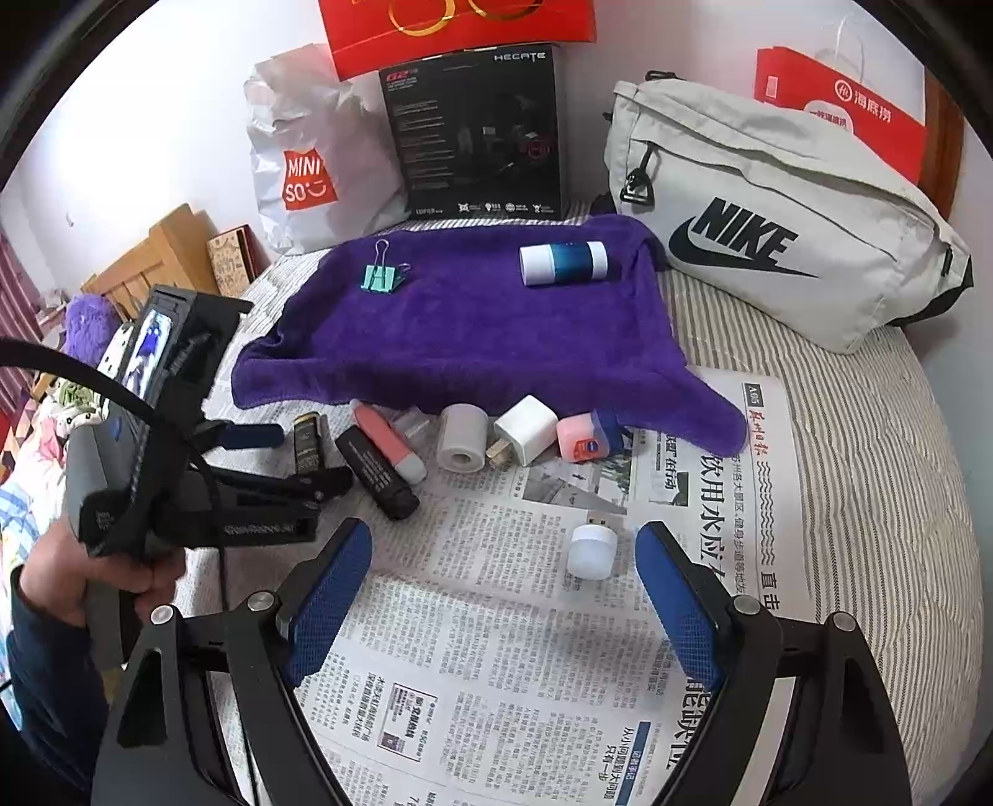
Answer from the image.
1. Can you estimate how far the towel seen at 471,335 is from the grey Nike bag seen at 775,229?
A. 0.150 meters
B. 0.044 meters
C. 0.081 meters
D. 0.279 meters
D
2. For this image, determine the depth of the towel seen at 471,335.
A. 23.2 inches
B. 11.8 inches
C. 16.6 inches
B
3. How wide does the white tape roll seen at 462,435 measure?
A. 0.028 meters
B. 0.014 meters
A
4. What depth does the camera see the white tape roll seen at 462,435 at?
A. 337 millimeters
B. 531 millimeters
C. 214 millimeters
C
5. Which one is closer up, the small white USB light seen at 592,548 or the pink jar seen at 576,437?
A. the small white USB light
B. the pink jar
A
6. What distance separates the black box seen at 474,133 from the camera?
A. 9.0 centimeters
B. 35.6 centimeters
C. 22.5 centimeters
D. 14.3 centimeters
B
